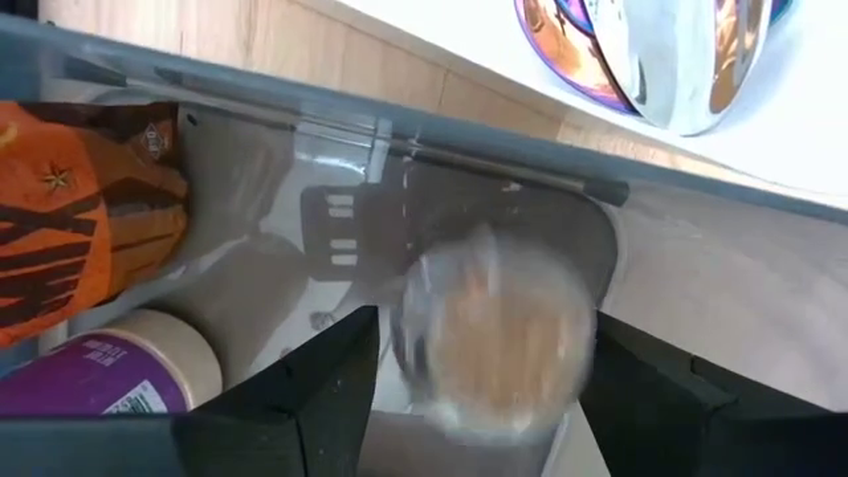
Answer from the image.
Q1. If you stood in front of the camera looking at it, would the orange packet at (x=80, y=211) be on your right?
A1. yes

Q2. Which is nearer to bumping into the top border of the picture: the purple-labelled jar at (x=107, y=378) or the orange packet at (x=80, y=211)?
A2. the orange packet

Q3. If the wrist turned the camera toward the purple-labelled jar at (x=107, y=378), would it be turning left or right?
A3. left

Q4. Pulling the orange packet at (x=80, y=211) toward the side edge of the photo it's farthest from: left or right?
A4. right

